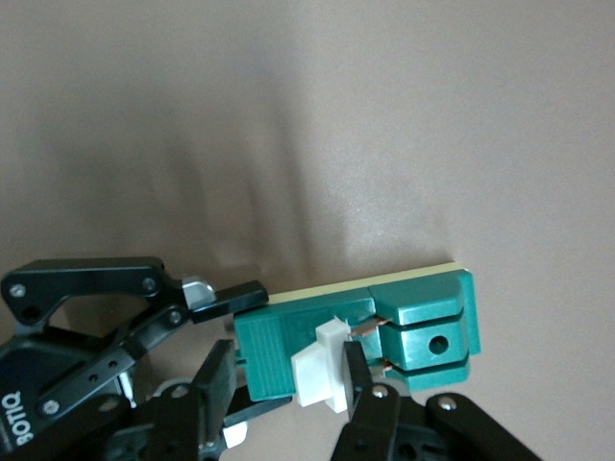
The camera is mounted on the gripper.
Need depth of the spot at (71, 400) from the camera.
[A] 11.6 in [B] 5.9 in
[B]
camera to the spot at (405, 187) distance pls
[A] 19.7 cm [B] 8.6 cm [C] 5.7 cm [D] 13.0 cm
[A]
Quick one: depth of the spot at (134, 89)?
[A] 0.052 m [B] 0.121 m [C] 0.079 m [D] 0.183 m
[D]
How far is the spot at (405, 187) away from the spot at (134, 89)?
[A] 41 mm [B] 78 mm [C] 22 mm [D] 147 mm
[D]
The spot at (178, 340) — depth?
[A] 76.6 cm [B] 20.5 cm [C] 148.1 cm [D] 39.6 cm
[B]
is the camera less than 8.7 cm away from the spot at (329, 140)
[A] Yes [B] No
[B]
